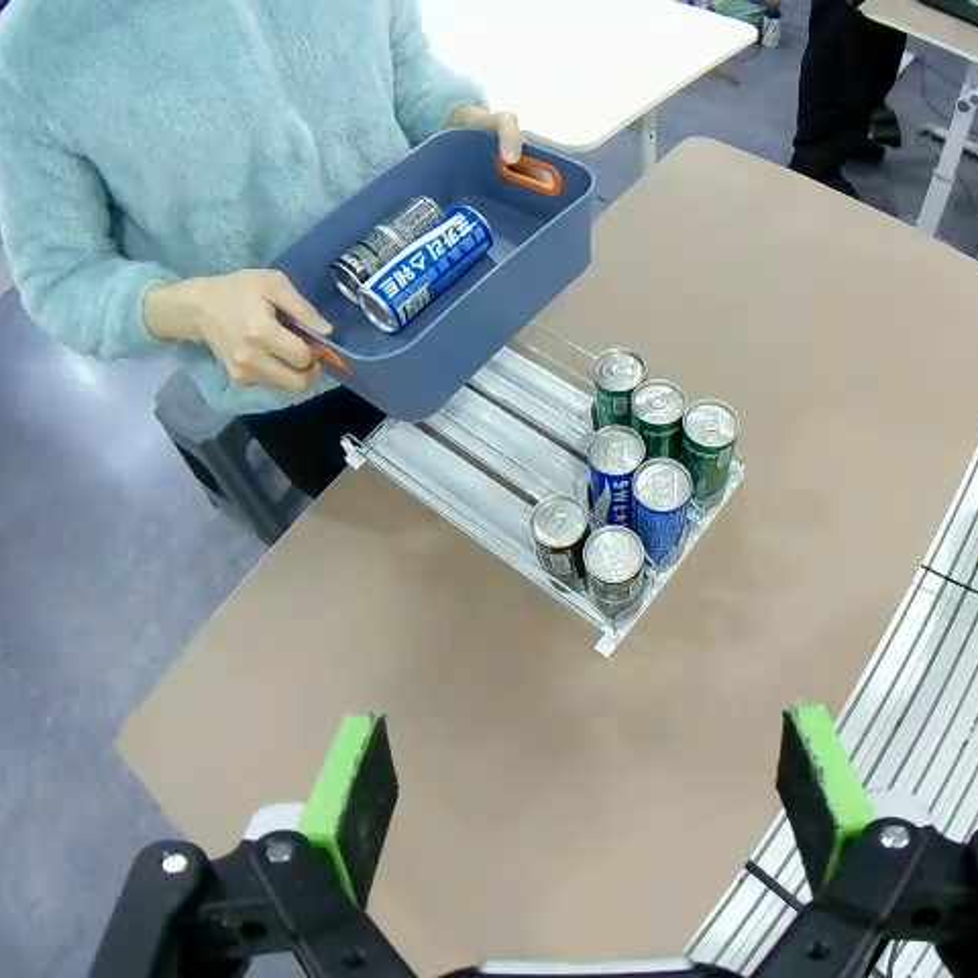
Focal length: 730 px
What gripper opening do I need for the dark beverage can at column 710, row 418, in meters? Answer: 0.047 m.
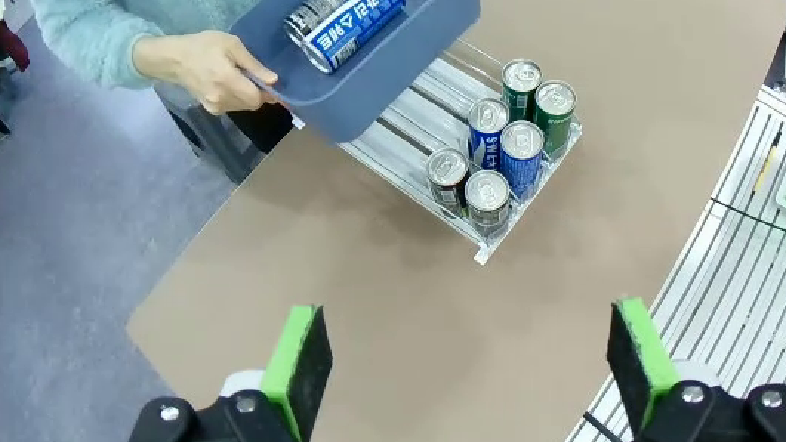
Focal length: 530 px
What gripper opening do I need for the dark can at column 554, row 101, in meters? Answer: 0.045 m.
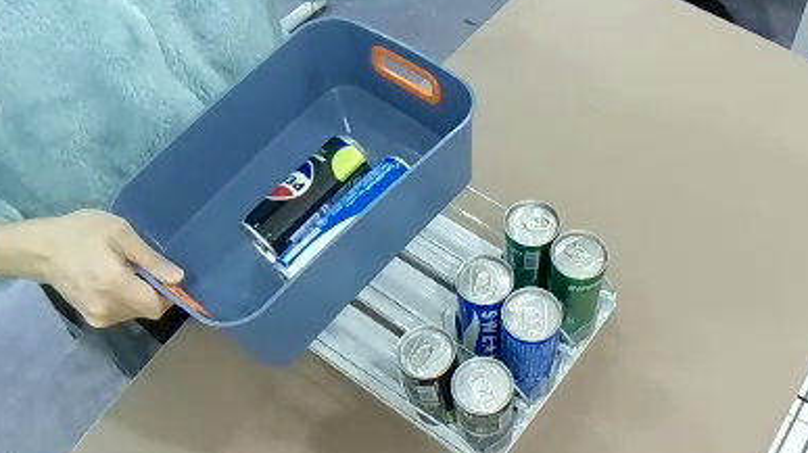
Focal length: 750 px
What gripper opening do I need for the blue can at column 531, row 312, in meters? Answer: 0.048 m.
